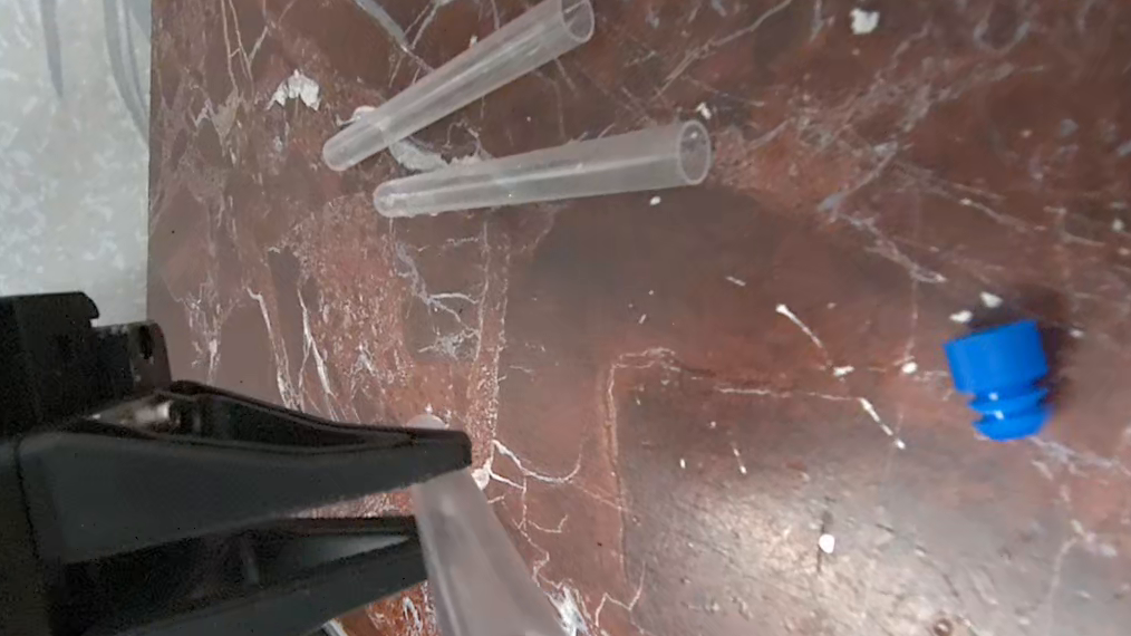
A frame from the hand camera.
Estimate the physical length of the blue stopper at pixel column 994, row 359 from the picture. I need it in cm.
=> 2.1 centimetres
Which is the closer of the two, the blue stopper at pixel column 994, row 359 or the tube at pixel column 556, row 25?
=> the blue stopper
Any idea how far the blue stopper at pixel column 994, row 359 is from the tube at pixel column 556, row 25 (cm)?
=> 15.0 centimetres
